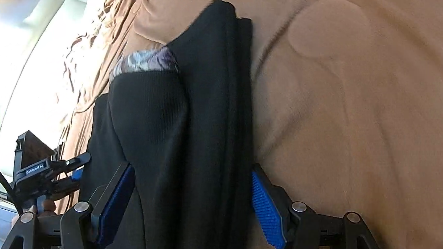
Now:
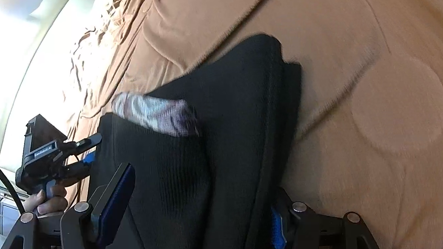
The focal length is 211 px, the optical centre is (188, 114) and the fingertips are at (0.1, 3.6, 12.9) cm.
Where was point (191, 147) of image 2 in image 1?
[172, 79]
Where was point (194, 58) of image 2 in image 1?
[176, 35]
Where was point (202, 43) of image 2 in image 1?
[182, 25]
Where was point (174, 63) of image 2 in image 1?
[161, 43]
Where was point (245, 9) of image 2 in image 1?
out of view
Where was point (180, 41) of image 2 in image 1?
[165, 27]
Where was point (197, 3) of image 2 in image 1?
out of view
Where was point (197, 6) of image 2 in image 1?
[180, 0]
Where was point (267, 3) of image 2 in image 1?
out of view
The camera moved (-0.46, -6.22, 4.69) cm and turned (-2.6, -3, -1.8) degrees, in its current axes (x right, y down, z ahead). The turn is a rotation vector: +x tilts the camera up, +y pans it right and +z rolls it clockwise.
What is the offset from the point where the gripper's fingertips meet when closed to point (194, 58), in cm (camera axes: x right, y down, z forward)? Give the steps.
In image 1: (176, 35)
Lens distortion: too large to triangulate
Depth by eye ≈ 24.5 cm
Right of the camera ≈ 0.7 cm
Down from the camera ≈ -6.7 cm
From the fingertips = (right, down, depth) - fingertips = (0.7, -6.7, 24.5) - (0.1, 3.6, 12.9) = (0.6, -10.3, 11.6) cm
Between the fingers? no
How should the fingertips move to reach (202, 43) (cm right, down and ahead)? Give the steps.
In image 1: (182, 25)
Lens distortion: too large to triangulate
Depth by eye ≈ 24.1 cm
Right of the camera ≈ 1.7 cm
Down from the camera ≈ -8.4 cm
From the fingertips = (right, down, depth) - fingertips = (1.7, -8.4, 24.1) - (0.1, 3.6, 12.9) = (1.6, -12.0, 11.2) cm
Between the fingers? no
